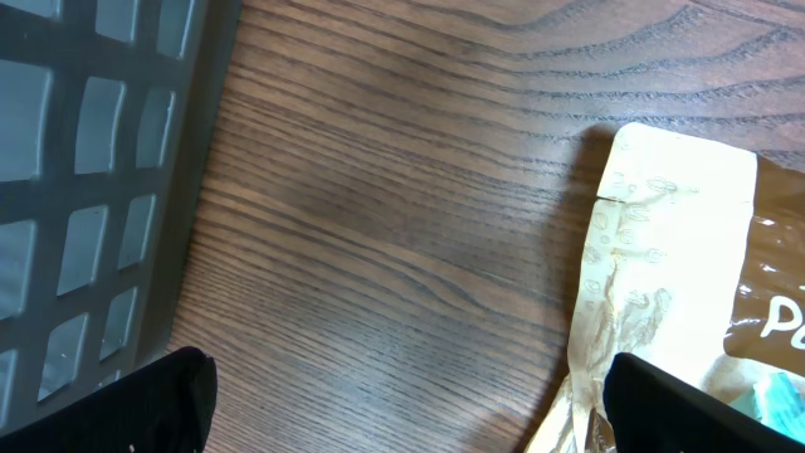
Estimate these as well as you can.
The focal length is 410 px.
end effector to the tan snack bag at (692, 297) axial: 30 mm
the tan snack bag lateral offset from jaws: right by 88 mm
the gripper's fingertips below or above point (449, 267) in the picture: below
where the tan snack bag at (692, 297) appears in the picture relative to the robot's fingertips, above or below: above
